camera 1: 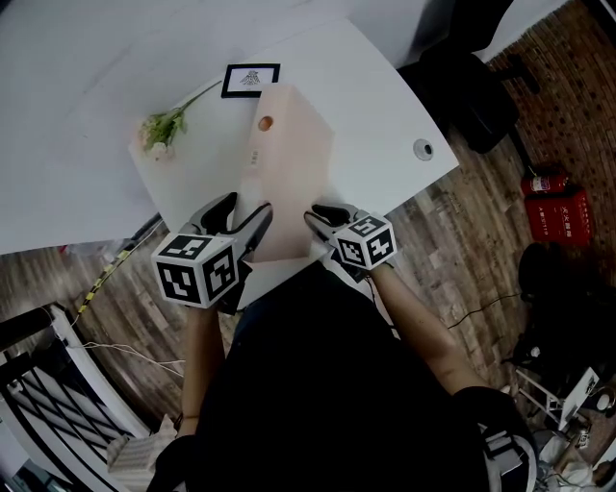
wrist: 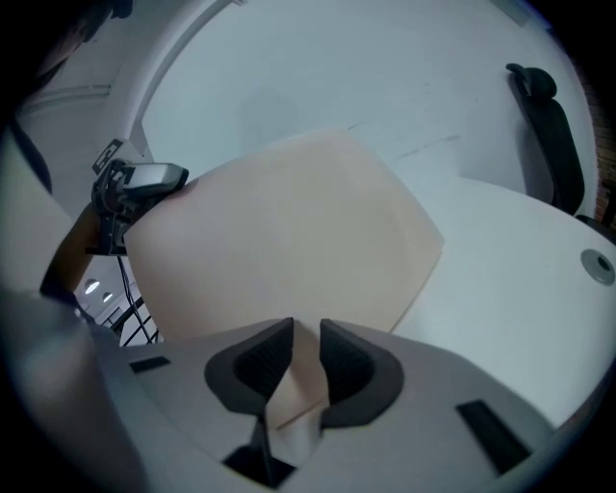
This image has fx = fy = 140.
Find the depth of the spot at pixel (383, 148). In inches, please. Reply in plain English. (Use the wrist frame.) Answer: The spot at pixel (383, 148) sits about 15.6 inches away.
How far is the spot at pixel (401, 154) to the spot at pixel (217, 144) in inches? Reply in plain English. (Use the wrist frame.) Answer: I'd say 29.2 inches.
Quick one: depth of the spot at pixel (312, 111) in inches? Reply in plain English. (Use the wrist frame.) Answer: 15.4 inches or so.
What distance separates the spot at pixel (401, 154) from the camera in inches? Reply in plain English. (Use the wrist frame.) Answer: I'd say 15.3 inches.
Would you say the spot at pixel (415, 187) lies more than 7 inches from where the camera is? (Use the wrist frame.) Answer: Yes.
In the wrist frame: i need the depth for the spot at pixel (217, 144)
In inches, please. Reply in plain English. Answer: It's roughly 19.9 inches from the lens.
